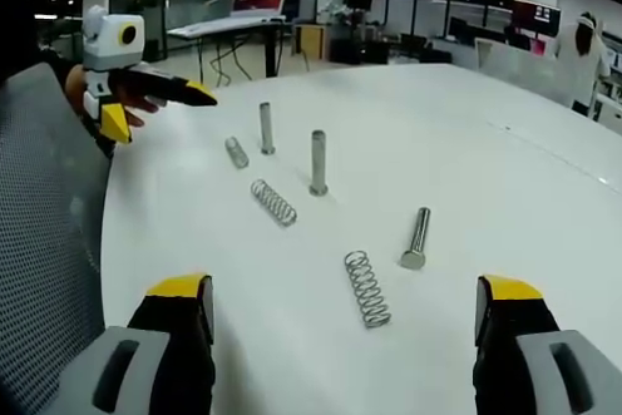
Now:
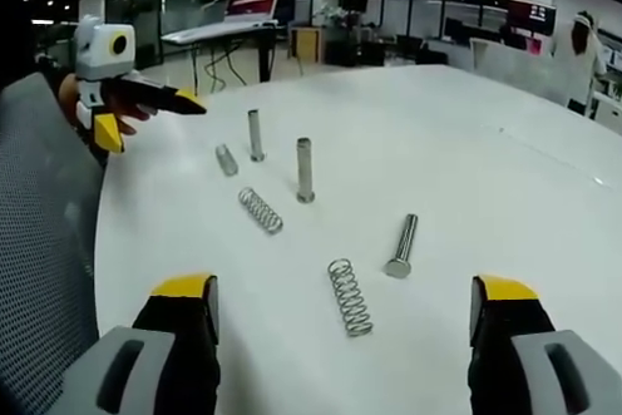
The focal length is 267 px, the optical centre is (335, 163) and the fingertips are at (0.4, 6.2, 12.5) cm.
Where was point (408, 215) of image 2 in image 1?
[420, 208]
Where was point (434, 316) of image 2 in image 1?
[448, 308]
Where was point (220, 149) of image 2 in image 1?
[229, 142]
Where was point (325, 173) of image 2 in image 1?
[338, 167]
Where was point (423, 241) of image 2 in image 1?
[436, 234]
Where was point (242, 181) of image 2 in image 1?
[254, 173]
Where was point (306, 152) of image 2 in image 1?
[321, 144]
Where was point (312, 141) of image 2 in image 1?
[327, 133]
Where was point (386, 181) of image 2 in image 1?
[398, 175]
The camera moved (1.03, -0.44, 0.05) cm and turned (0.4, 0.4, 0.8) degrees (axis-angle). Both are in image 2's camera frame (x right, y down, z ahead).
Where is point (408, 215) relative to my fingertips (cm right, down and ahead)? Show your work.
In image 1: (420, 208)
Lens distortion: too large to triangulate
Depth ≈ 21.8 cm
Right of the camera ≈ 6.2 cm
Down from the camera ≈ 4.4 cm
Offset = (right, down, depth) - fingertips = (6.2, 4.4, 21.8) - (0.4, 6.2, 12.5) = (5.8, -1.8, 9.3) cm
Between the fingers? no
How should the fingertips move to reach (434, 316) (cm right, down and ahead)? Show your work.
In image 1: (448, 308)
Lens distortion: too large to triangulate
Depth ≈ 13.9 cm
Right of the camera ≈ 6.2 cm
Down from the camera ≈ 9.6 cm
Offset = (right, down, depth) - fingertips = (6.2, 9.6, 13.9) - (0.4, 6.2, 12.5) = (5.8, 3.4, 1.4) cm
Between the fingers? no
